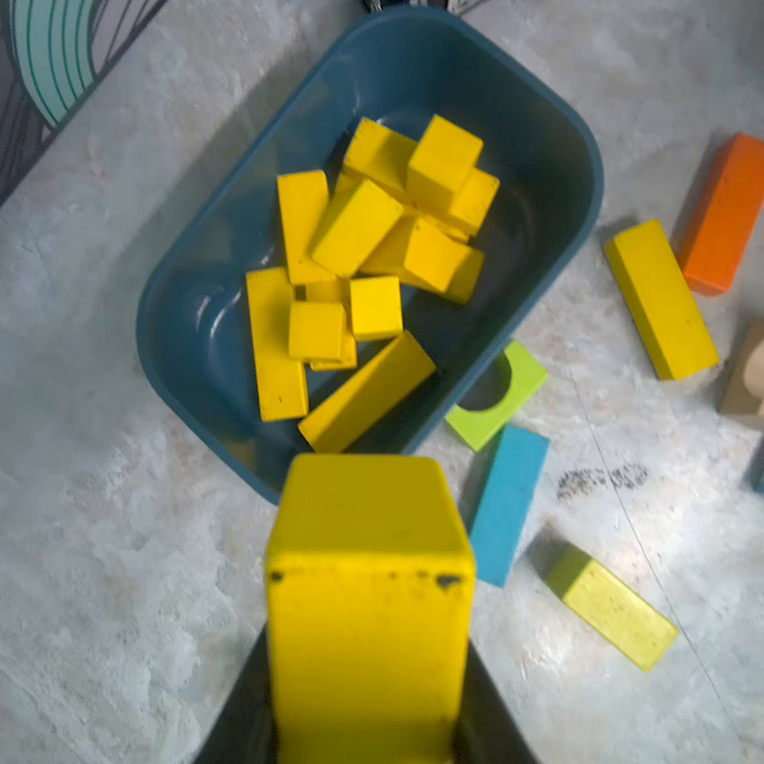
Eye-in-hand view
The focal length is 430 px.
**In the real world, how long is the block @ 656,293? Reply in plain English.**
In the real world, the longest dimension of the block @ 656,293 is about 90 millimeters.

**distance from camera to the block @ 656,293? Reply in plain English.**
Seen from the camera, the block @ 656,293 lies at a depth of 257 millimeters.

